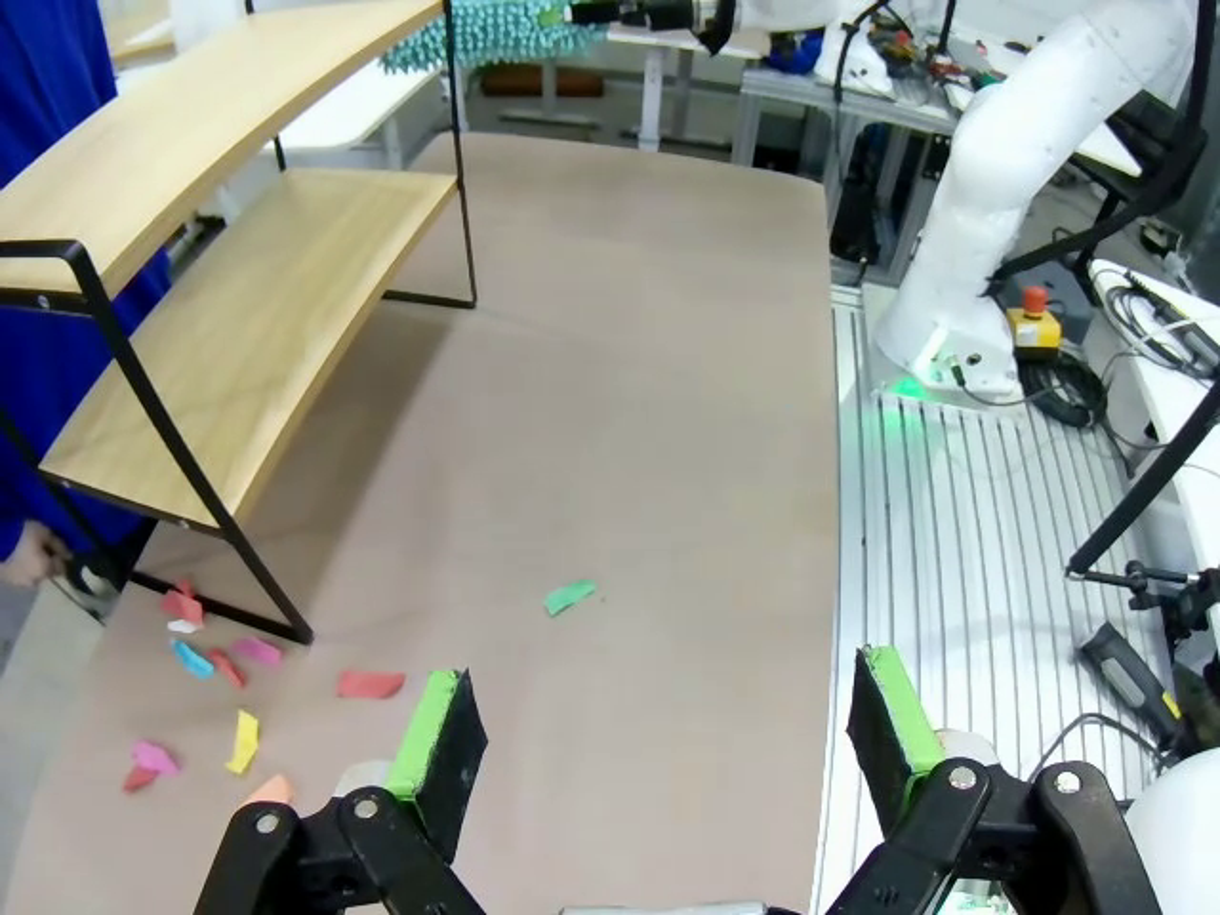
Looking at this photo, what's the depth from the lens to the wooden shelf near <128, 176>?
Maybe 27.8 cm.

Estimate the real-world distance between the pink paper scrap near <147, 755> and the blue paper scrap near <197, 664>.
That's roughly 8.8 cm.

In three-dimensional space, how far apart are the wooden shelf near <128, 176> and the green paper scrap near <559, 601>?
Approximately 41.7 cm.

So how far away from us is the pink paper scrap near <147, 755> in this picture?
Maybe 41.1 cm.

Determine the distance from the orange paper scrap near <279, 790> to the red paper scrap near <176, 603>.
Approximately 19.1 cm.

